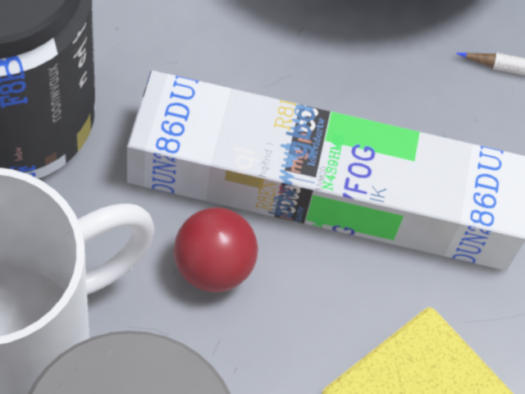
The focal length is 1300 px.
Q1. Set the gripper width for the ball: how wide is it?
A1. 3.9 centimeters

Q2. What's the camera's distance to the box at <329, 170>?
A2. 62.0 centimeters

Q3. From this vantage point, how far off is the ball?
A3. 59.3 centimeters

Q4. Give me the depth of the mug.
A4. 60.9 centimeters

